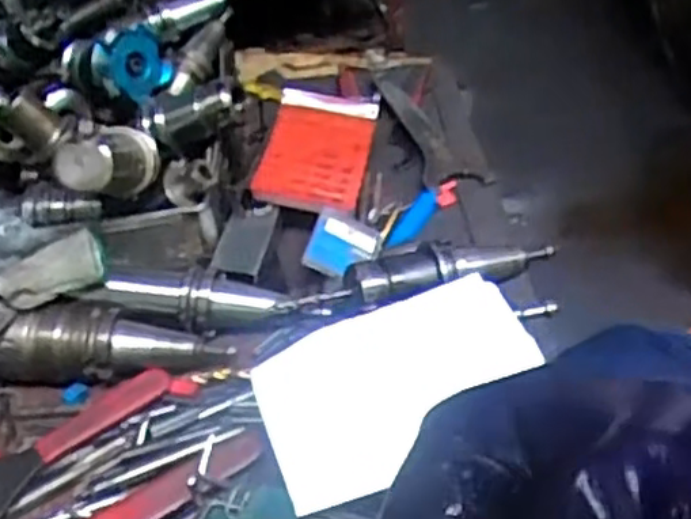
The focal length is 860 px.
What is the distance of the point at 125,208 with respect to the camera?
0.765 m

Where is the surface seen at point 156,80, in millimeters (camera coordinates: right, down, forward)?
(-187, -177, 858)

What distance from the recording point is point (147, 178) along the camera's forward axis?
0.763 metres

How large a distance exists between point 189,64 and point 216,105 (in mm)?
116

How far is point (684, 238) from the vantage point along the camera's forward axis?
1.739m

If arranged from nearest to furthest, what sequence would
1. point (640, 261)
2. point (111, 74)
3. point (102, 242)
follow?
1. point (102, 242)
2. point (111, 74)
3. point (640, 261)

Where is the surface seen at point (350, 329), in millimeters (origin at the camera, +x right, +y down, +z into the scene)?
(4, 52, 643)

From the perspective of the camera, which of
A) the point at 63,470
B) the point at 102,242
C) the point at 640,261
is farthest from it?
the point at 640,261

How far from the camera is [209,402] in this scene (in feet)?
2.260

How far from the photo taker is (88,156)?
66.8 cm

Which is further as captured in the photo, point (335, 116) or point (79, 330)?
point (335, 116)

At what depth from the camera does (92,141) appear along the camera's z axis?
0.665m

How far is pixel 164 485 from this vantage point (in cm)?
61.7

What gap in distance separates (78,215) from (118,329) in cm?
12.5

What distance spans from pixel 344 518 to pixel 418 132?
1.530 feet

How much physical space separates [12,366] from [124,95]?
0.293 meters

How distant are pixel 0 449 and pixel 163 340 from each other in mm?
151

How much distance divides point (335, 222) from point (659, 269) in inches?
42.94

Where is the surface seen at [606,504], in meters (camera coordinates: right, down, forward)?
(0.061, 0.057, 0.201)

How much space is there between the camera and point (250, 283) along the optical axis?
73.9cm

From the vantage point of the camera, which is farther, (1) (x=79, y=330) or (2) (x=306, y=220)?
(2) (x=306, y=220)

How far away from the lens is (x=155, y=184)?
0.772 meters
